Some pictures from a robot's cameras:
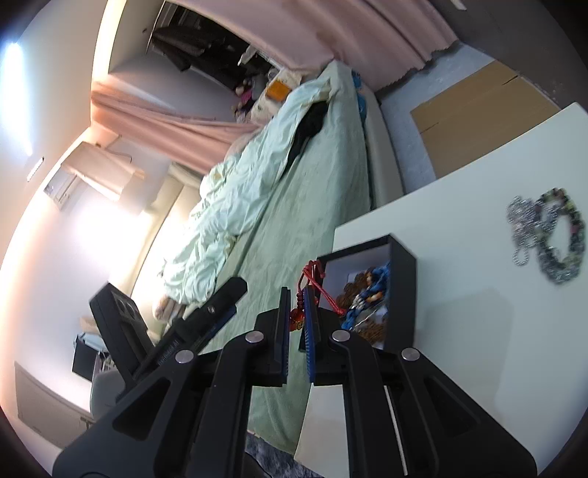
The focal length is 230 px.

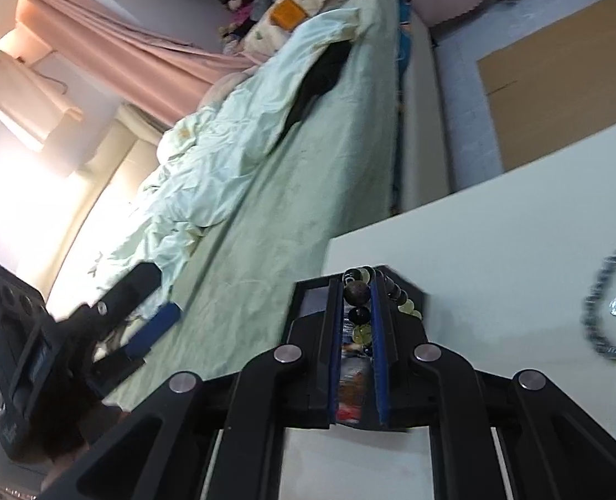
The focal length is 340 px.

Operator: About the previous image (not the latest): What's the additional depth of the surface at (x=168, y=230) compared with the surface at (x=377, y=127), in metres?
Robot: 1.21 metres.
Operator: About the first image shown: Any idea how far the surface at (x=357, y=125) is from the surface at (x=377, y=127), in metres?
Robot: 0.24 metres.
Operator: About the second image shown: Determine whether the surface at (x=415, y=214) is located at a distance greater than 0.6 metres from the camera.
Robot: No.
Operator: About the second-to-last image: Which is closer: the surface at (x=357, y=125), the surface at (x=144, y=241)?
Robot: The surface at (x=357, y=125).
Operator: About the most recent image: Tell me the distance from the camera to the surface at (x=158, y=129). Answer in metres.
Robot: 2.35 metres.
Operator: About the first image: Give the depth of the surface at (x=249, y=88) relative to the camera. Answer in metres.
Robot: 2.16 metres.
